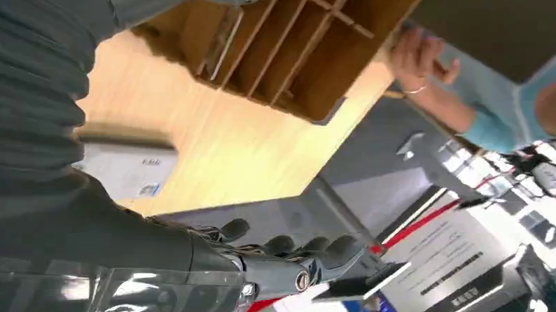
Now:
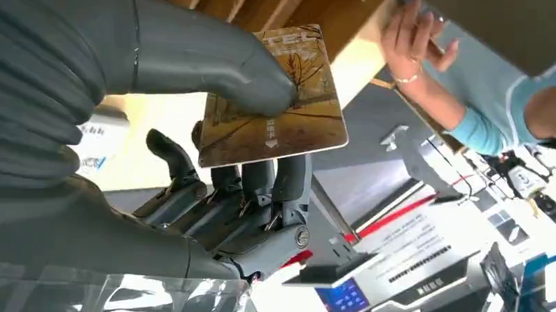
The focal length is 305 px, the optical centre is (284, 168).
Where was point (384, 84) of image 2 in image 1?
[395, 95]
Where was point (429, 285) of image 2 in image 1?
[464, 296]
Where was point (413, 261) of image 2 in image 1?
[444, 271]
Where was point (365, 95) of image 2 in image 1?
[377, 107]
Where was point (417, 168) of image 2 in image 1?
[436, 174]
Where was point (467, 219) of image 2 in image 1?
[496, 222]
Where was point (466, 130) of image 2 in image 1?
[478, 131]
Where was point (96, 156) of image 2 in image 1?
[152, 183]
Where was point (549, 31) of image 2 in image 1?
[529, 46]
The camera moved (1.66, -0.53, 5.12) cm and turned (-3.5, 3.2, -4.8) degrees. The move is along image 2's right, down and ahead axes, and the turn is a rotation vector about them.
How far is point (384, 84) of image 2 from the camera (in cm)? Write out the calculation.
Match in image 1: (395, 95)
Lens distortion: small
Without the rotation = (395, 95) rotated by (3.5, -3.2, 4.8) degrees = (384, 85)
Shift in y = 85 − 84 = 1 px, too small to triangulate
Estimated depth ≈ 234.2 cm
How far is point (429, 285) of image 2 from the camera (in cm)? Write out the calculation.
Match in image 1: (464, 296)
Lens distortion: small
Without the rotation = (464, 296) rotated by (3.5, -3.2, 4.8) degrees = (428, 284)
Shift in x = 428 − 429 = -1 px, too small to triangulate
Estimated depth ≈ 597.2 cm
